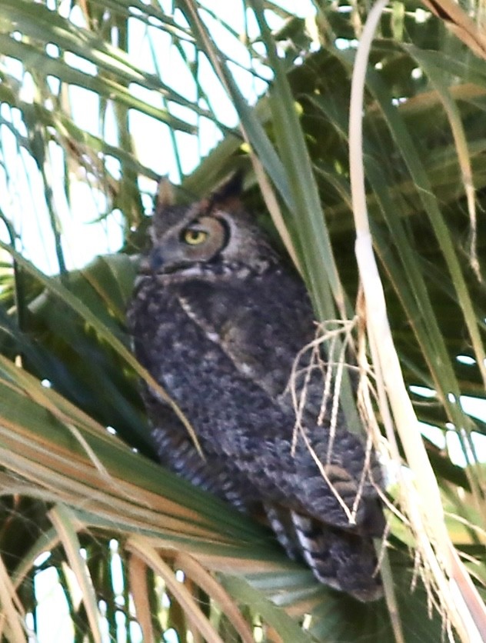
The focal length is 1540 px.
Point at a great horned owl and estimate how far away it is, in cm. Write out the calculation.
Pixel: (244, 388)
Opposite edges: (161, 203), (361, 600)
Size in the image = sqrt((361 - 161)**2 + (600 - 203)**2) = 445 px
True size ~ 48.0 cm
Distance = focal length * true size / size in the image = 1540 * 48.0 / 445 = 166.1 cm
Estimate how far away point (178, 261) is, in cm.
186.9
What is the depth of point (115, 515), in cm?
138.5
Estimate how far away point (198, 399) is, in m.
1.661
